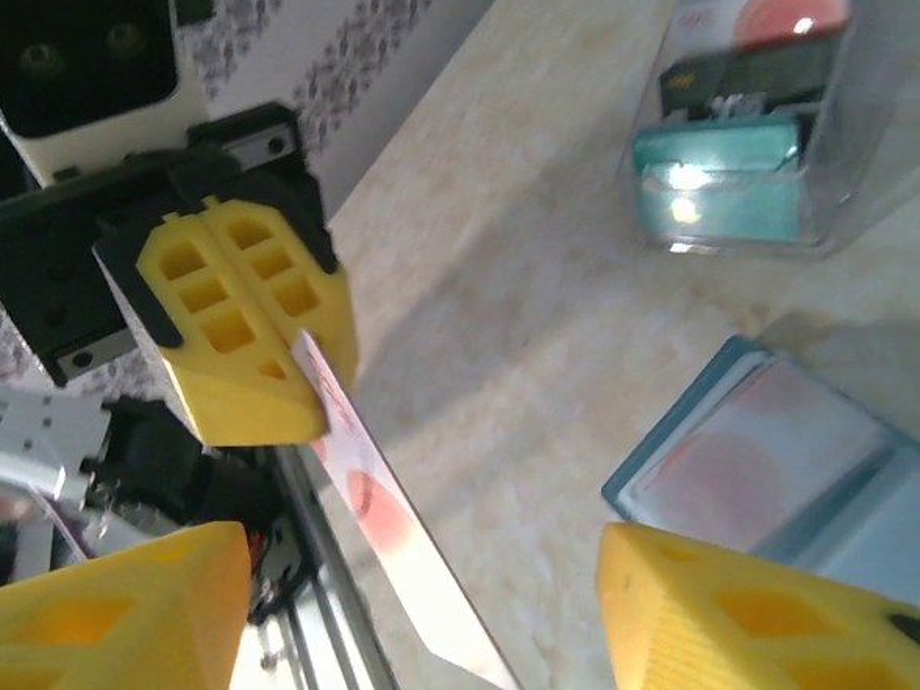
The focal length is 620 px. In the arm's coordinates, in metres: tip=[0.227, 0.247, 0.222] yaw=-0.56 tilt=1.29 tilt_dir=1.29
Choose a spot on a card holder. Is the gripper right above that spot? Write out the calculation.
Card holder: at (873, 520)
Going straight down, the gripper lands: below the image
Offset right in the image ≈ 0.038 m
Offset up in the image ≈ 0.057 m
Image right, in the arm's axes = (cos(yaw), sin(yaw)) = (cos(-0.56), sin(-0.56)) = (0.847, -0.531)
Image up, in the arm's axes = (-sin(yaw), cos(yaw)) = (0.531, 0.847)
Move = offset right · image right + offset up · image up = 0.038 · (0.847, -0.531) + 0.057 · (0.531, 0.847) = (0.062, 0.028) m
Goal = tip + move = (0.227, 0.247) + (0.062, 0.028) = (0.289, 0.275) m
Length of the move = √(0.062² + 0.028²) = 0.068 m
Lined up (within 0.02 m)? 0.068 ≥ 0.02, so no
